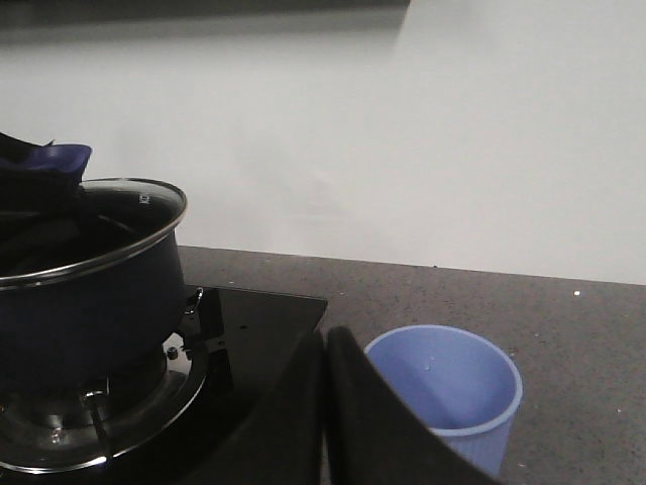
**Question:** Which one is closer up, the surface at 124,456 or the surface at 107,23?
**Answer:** The surface at 124,456

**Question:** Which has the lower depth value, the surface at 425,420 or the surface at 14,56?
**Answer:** The surface at 425,420

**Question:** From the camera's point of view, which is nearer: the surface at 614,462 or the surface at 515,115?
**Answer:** The surface at 614,462

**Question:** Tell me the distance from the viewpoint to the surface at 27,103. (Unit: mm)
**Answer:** 655mm

